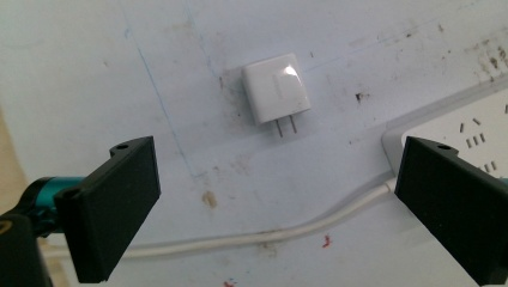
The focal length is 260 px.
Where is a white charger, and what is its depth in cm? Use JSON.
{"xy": [277, 97], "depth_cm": 21.4}
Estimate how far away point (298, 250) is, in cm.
23.4
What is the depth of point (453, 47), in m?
0.244
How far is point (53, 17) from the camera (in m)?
0.226
